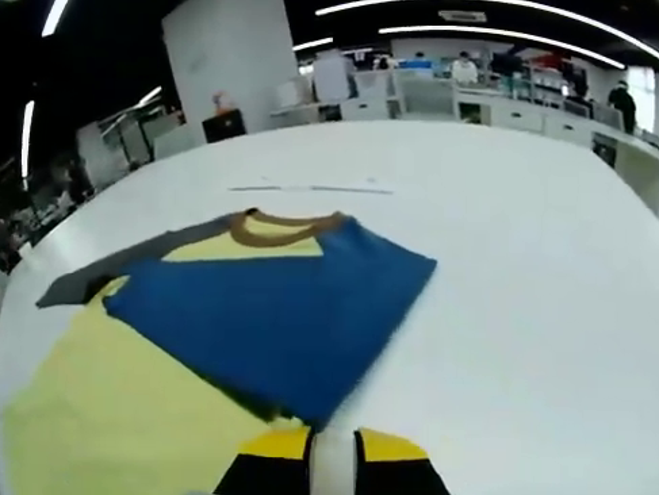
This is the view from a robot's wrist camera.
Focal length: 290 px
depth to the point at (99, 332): 21.3cm.
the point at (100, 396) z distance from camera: 14.7cm.
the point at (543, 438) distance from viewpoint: 8.7cm.
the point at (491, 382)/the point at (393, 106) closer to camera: The point at (491, 382).
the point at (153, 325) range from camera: 20.1cm.
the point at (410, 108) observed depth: 196.4cm.
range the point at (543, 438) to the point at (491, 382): 4.5cm.
